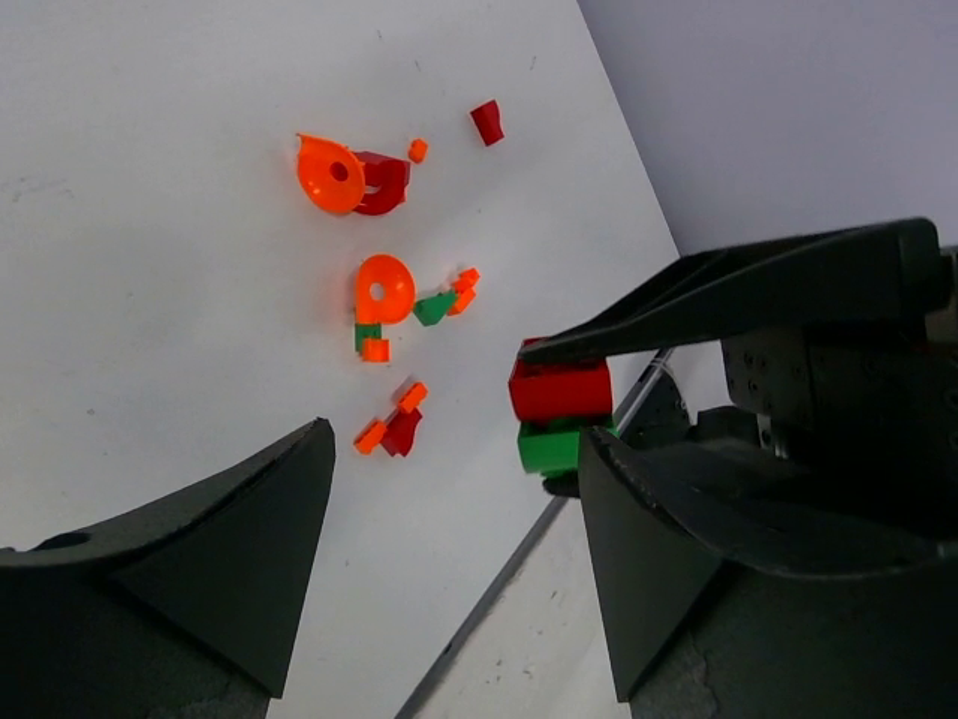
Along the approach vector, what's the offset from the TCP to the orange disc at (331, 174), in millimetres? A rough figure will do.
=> 260
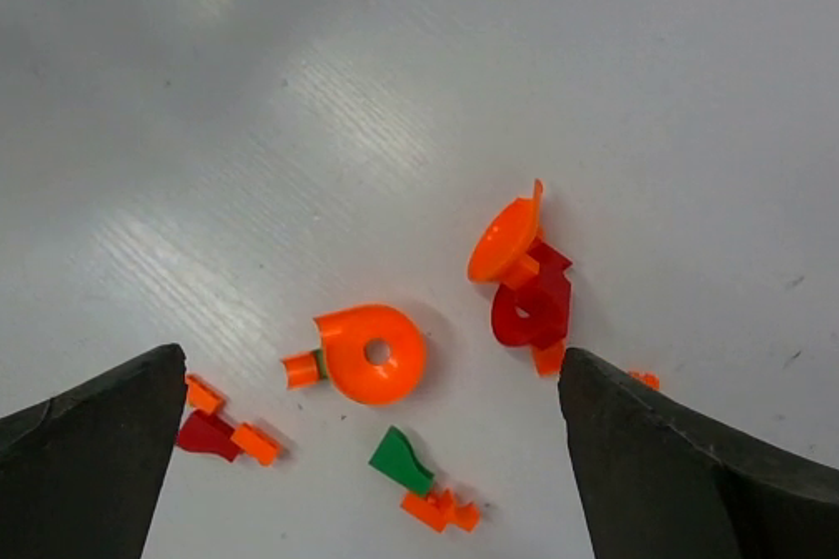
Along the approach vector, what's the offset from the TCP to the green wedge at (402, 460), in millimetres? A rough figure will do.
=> 55
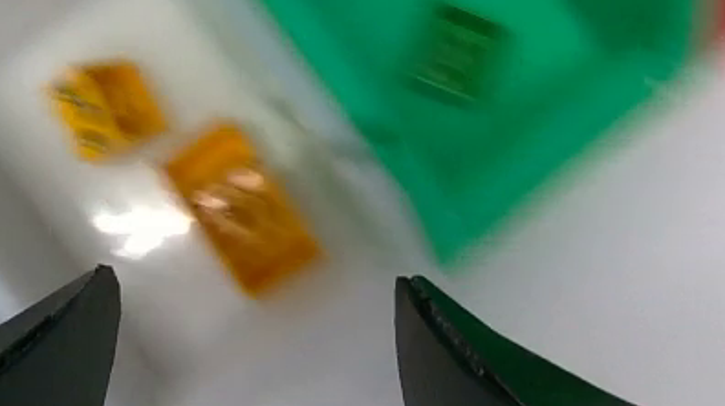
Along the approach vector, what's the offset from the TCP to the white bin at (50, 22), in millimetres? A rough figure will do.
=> 155
